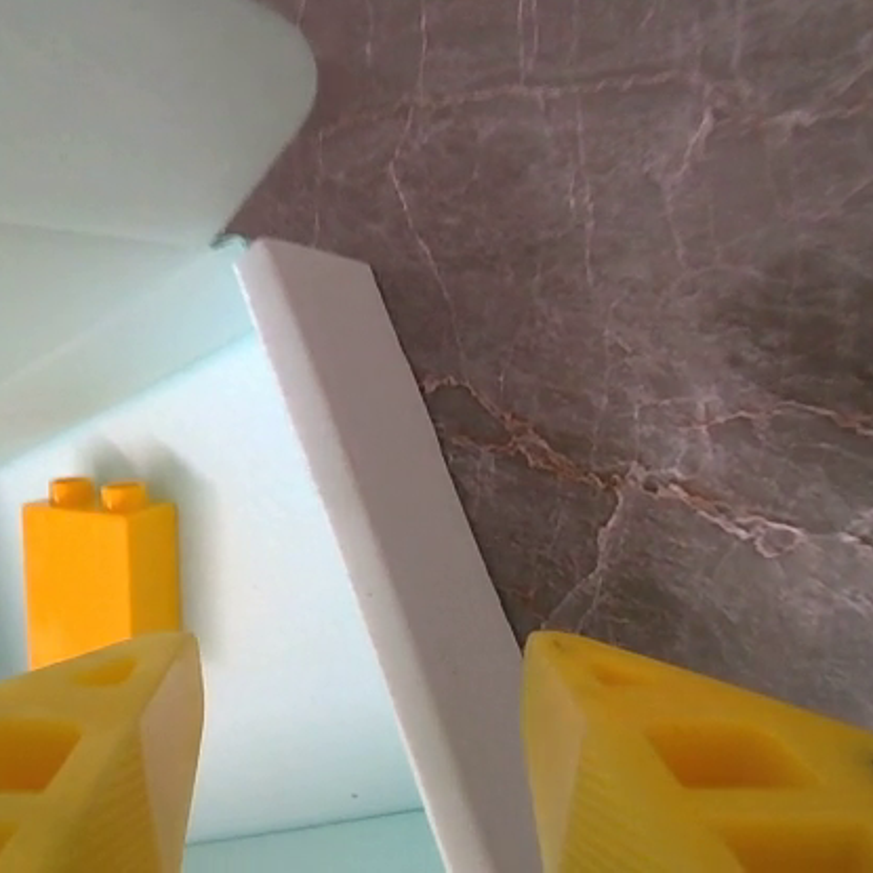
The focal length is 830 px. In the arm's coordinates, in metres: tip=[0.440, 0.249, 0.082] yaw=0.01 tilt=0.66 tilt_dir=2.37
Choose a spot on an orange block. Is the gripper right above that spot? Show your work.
Orange block: at (99, 566)
Spot straight below the gripper: (444, 613)
Error right in the image ≈ -0.085 m
Error up in the image ≈ -0.008 m, ignoring height (the point only appears above the landing spot because of the viewpoint)
Image right, in the arm's axes = (cos(yaw), sin(yaw)) = (cos(0.01), sin(0.01)) = (1.000, 0.010)
Image up, in the arm's axes = (-sin(yaw), cos(yaw)) = (-0.010, 1.000)
Move = error right × image right + error up × image up = -0.085 × (1.000, 0.010) + (-0.008) × (-0.010, 1.000) = (-0.085, -0.009) m
Goal = tip + move = (0.440, 0.249) + (-0.085, -0.009) = (0.355, 0.240) m
Length of the move = √((-0.085)² + (-0.009)²) = 0.085 m
Lined up (within 0.02 m)? 0.085 ≥ 0.02, so no
